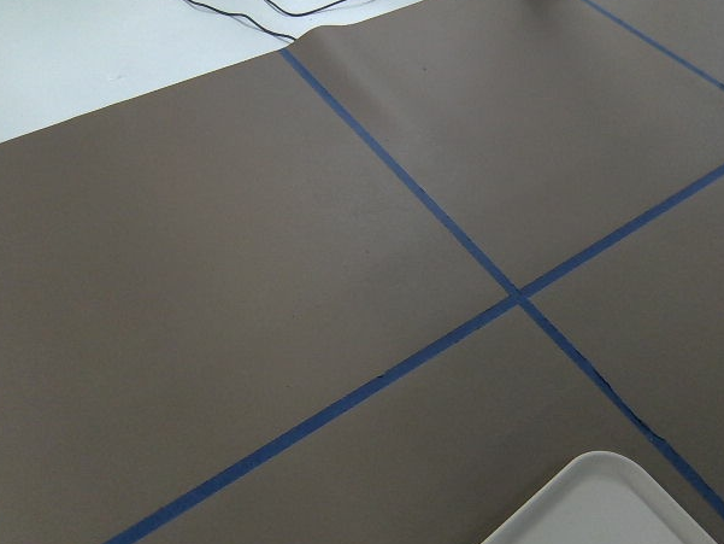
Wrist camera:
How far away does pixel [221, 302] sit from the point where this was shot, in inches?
17.4 inches
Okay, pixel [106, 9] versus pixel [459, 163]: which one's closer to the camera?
Pixel [459, 163]
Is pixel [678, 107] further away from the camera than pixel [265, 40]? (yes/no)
No
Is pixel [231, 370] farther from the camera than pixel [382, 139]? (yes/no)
No
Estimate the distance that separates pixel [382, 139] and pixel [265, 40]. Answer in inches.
14.9 inches
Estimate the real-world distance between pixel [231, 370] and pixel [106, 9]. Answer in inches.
28.3 inches
